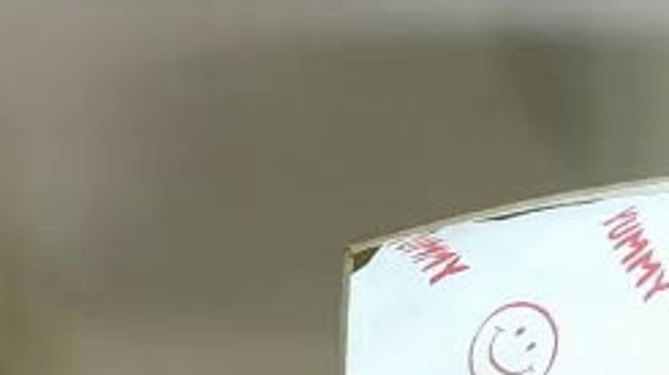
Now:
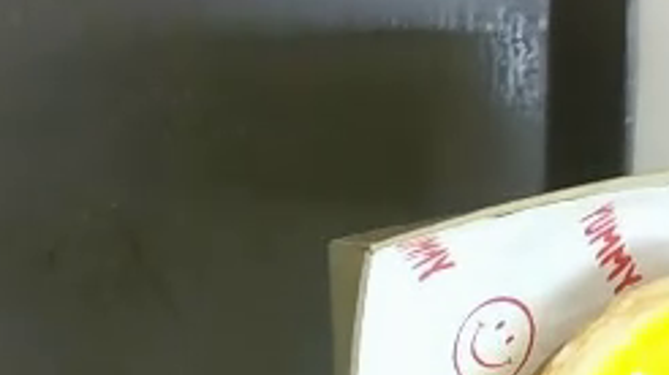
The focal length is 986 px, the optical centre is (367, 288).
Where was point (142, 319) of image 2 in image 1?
out of view
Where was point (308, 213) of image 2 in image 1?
out of view
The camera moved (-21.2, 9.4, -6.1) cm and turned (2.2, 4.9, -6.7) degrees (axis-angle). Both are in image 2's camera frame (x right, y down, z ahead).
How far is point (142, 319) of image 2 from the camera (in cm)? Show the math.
In image 1: out of view, so can't triangulate
Estimated depth: about 30.2 cm
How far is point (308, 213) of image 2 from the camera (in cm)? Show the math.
In image 1: out of view, so can't triangulate
Estimated depth: about 30.1 cm
